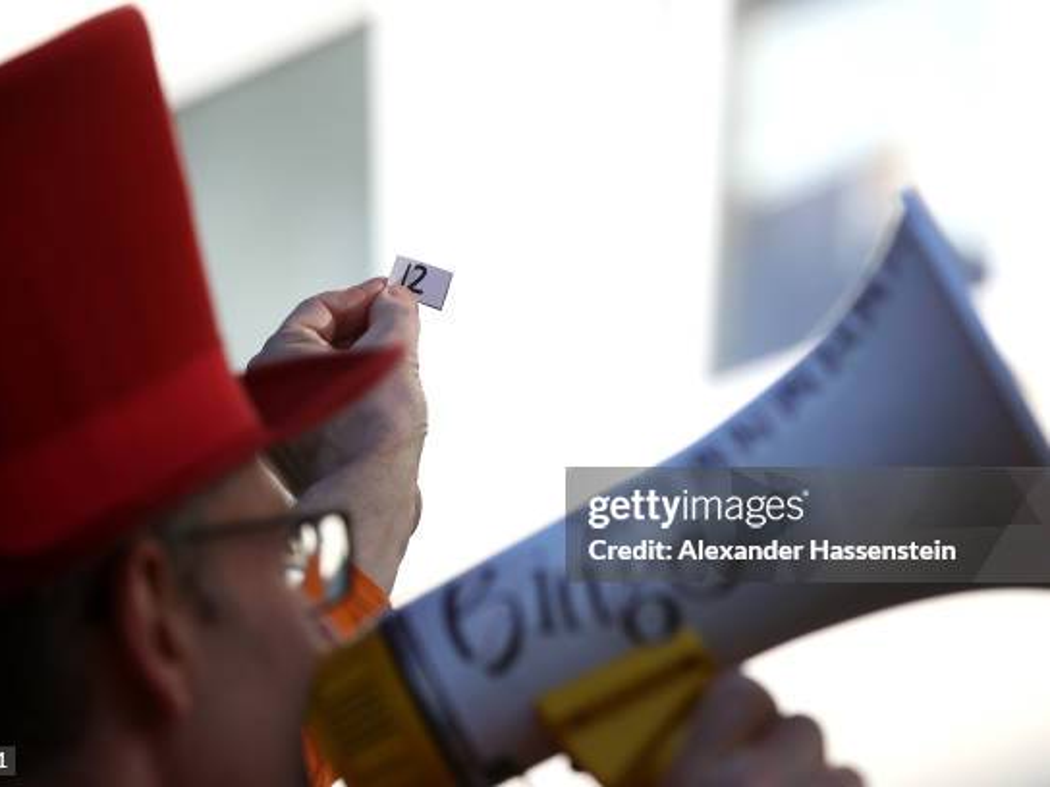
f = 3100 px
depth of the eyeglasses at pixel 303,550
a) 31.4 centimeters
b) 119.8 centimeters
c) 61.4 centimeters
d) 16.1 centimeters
b)
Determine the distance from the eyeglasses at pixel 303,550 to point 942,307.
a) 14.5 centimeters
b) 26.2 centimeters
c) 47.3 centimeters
b)
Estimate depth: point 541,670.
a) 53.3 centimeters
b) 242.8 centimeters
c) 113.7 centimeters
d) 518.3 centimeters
c)
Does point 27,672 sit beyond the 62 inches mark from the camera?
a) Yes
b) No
b)
